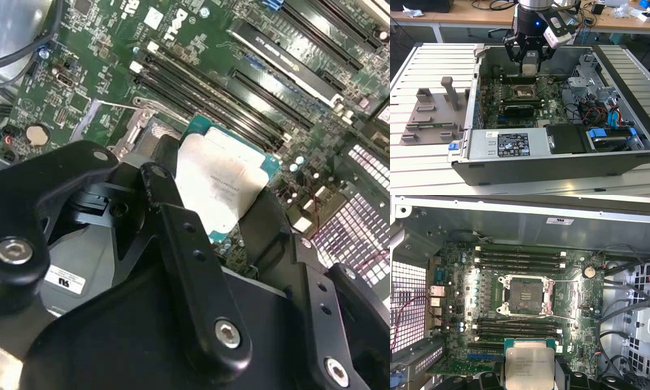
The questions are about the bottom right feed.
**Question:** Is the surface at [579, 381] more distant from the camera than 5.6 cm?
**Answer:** yep

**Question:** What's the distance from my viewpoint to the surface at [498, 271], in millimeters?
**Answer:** About 315 mm.

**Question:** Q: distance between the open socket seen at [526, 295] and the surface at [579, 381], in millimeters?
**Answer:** Somewhere around 219 mm.

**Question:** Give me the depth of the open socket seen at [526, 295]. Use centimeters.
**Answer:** About 31.4 cm from the camera.

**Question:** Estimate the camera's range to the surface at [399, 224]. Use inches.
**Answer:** I'd estimate 6.8 in.

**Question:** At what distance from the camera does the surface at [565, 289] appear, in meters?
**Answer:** About 0.319 m.

